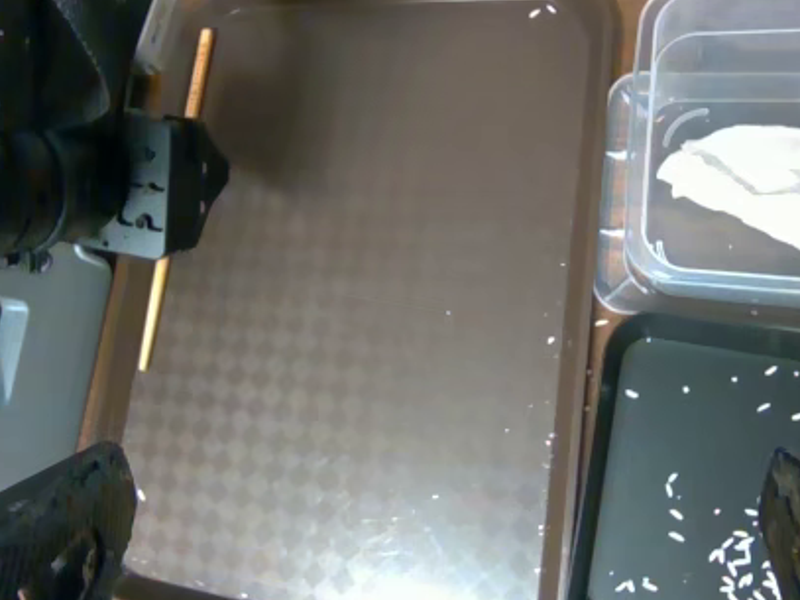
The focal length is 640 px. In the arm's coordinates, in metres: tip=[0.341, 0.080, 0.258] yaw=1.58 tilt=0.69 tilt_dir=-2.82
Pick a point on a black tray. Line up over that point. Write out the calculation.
Black tray: at (700, 435)
Where the gripper would land: (562, 439)
Gap right in the picture ≈ 0.071 m
Gap up in the picture ≈ 0.002 m
Picture right, in the arm's axes = (cos(yaw), sin(yaw)) = (cos(1.58), sin(1.58)) = (-0.009, 1.000)
Picture up, in the arm's axes = (-sin(yaw), cos(yaw)) = (-1.000, -0.009)
Move = gap right × picture right + gap up × picture up = 0.071 × (-0.009, 1.000) + 0.002 × (-1.000, -0.009) = (-0.003, 0.071) m
Target = tip + move = (0.341, 0.080) + (-0.003, 0.071) = (0.338, 0.151) m
Length of the move = √((-0.003)² + 0.071²) = 0.071 m
Lined up before the move (within 0.02 m)? 0.071 ≥ 0.02, so no
